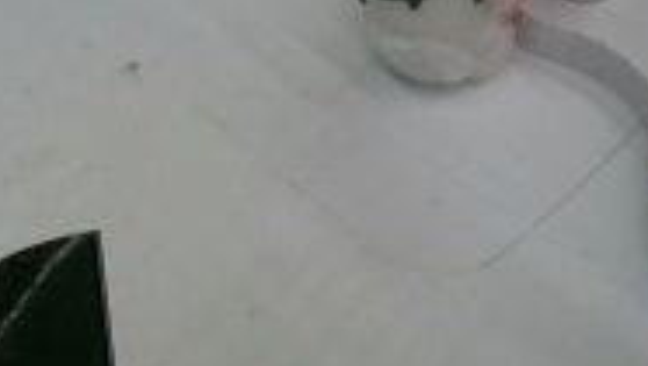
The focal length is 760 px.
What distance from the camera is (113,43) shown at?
0.32 metres

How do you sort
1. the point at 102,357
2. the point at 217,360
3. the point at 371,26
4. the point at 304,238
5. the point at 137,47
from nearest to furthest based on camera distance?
the point at 102,357, the point at 217,360, the point at 304,238, the point at 371,26, the point at 137,47

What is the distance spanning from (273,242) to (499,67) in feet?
0.35

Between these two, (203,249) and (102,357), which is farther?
(203,249)

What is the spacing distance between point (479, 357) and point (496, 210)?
0.05 meters

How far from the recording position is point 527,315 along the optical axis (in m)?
0.22

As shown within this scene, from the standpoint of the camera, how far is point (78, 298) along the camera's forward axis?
92 mm

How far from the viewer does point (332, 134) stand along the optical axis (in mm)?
272

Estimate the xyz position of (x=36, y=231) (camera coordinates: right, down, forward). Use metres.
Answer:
(-0.099, 0.017, 0.260)

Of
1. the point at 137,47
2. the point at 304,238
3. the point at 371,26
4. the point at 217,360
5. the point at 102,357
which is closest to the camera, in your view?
the point at 102,357

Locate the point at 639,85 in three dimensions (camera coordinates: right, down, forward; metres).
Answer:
(0.107, -0.033, 0.259)

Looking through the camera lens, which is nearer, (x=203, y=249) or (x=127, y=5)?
(x=203, y=249)

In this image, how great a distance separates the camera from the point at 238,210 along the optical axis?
0.839 ft

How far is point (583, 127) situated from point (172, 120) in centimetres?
14.8

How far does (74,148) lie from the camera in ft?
0.93

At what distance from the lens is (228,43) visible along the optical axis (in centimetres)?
31.1

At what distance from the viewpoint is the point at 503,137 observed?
0.26 metres

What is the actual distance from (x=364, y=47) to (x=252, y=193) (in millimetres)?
80

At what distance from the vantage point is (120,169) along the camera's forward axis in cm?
27.4

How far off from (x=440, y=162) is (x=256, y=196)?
0.209ft

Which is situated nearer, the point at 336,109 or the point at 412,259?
the point at 412,259

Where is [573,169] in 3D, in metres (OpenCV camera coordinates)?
(0.082, -0.004, 0.251)

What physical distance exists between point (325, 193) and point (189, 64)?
8.9 centimetres
